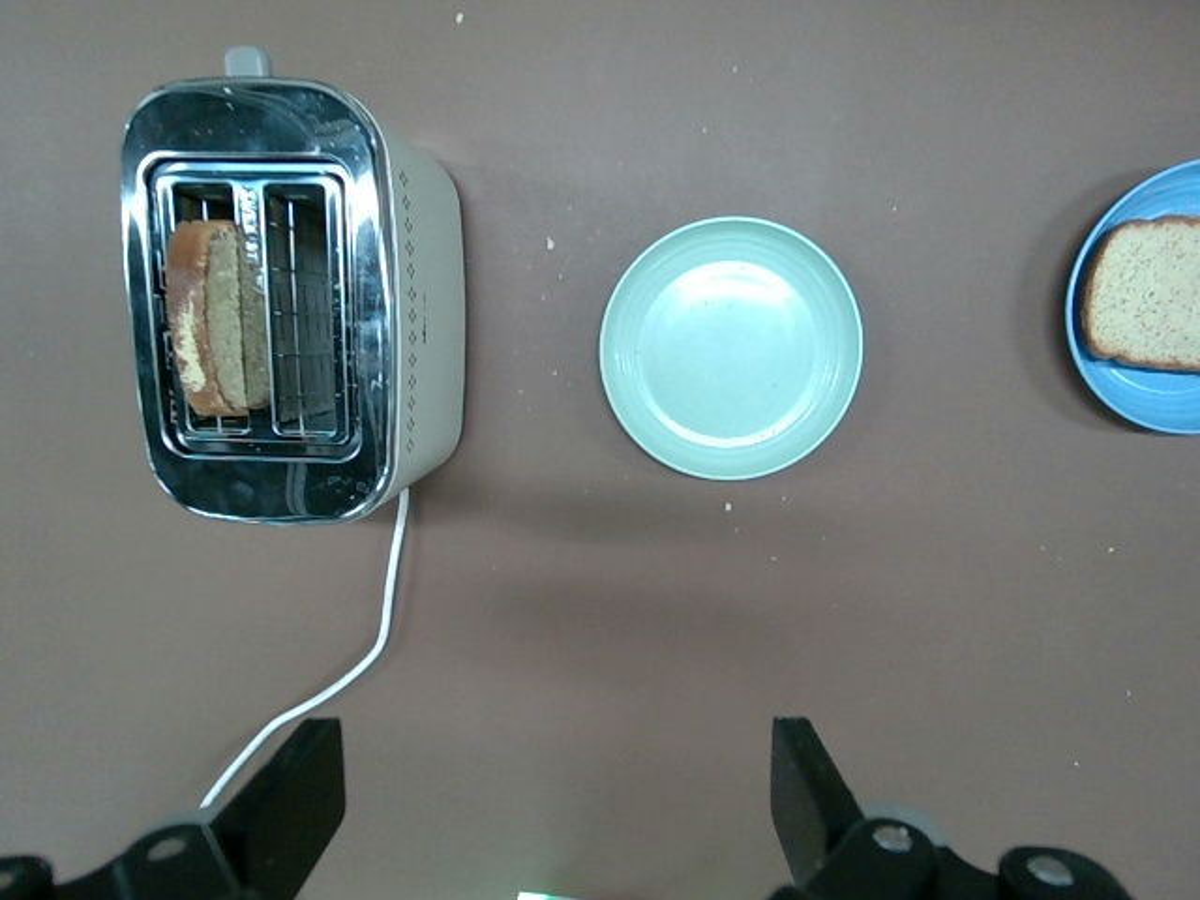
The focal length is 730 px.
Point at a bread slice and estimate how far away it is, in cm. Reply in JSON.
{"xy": [1139, 314], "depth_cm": 53.3}
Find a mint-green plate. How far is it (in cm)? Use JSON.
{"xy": [732, 336], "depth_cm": 56.6}
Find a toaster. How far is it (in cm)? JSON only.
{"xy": [347, 216], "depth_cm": 39.5}
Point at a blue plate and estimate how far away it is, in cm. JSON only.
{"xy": [1159, 402], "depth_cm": 55.2}
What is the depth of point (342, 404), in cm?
41.2
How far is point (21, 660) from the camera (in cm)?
65.9
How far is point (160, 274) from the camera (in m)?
0.403
